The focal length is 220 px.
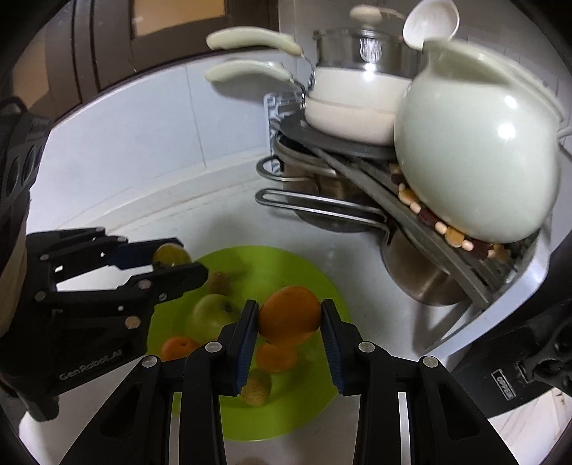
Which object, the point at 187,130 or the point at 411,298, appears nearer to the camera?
the point at 411,298

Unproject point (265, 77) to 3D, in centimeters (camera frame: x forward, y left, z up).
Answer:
(29.0, 4.0, 28.3)

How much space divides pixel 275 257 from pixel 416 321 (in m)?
0.188

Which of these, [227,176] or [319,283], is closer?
[319,283]

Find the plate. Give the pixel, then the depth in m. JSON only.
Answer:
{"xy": [329, 286], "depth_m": 0.232}

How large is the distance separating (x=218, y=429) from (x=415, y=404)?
6.1 cm

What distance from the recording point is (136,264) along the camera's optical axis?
12.6cm

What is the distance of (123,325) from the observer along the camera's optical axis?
6.6cm

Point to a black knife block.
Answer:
(514, 372)

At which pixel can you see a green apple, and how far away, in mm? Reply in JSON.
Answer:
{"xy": [210, 316], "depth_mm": 181}

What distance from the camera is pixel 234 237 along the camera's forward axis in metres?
0.314

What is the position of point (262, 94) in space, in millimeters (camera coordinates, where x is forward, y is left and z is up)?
(313, 46, 260)

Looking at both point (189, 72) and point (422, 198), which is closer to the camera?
point (422, 198)

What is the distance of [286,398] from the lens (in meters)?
0.162

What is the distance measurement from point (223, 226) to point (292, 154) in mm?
155

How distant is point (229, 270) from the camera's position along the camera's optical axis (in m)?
0.259

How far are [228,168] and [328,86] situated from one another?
0.241 meters

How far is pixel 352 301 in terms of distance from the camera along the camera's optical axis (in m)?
0.241

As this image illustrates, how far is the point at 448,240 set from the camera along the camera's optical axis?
0.127m

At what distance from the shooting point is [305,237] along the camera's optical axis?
312 mm
